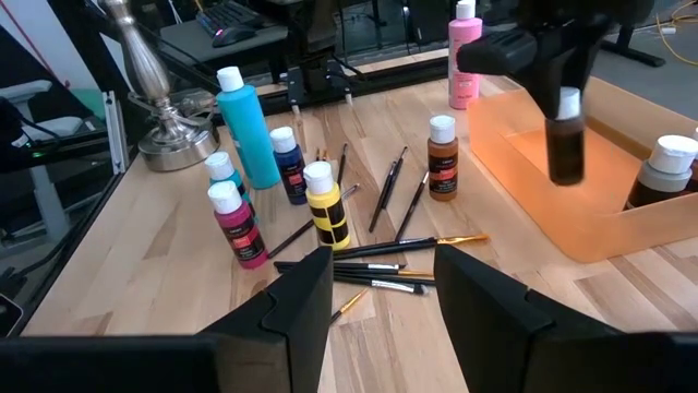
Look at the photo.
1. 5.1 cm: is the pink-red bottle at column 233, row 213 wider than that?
no
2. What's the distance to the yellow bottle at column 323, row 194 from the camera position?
about 34.4 cm
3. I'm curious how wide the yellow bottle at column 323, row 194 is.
about 3.2 cm
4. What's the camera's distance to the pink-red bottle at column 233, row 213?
about 34.4 cm
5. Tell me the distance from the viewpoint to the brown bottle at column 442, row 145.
about 38.5 cm
